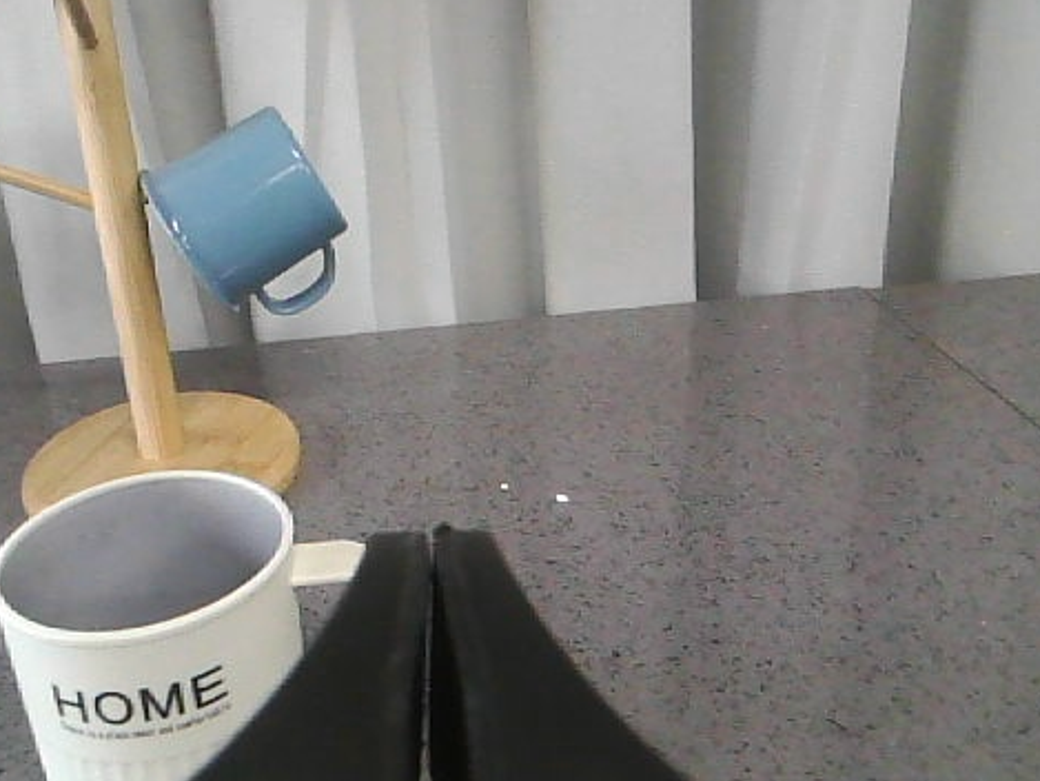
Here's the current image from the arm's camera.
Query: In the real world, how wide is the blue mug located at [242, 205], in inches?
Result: About 2.6 inches.
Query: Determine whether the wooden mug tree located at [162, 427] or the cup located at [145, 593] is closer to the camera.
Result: The cup, by the look of it.
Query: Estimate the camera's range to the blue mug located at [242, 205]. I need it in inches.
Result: Roughly 18.2 inches from the viewpoint.
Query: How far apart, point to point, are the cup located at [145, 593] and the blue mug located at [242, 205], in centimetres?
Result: Just about 18.0 centimetres.
